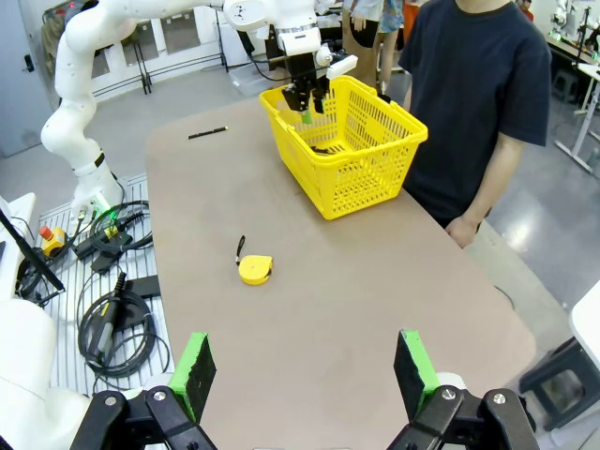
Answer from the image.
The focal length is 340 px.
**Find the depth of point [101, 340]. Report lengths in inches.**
roughly 25.9 inches

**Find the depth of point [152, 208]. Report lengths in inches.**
roughly 31.9 inches

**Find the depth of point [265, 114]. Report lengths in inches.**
roughly 43.6 inches

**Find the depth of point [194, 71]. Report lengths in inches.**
roughly 156.5 inches

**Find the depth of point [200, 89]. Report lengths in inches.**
roughly 137.2 inches

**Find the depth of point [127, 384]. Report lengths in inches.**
roughly 25.0 inches

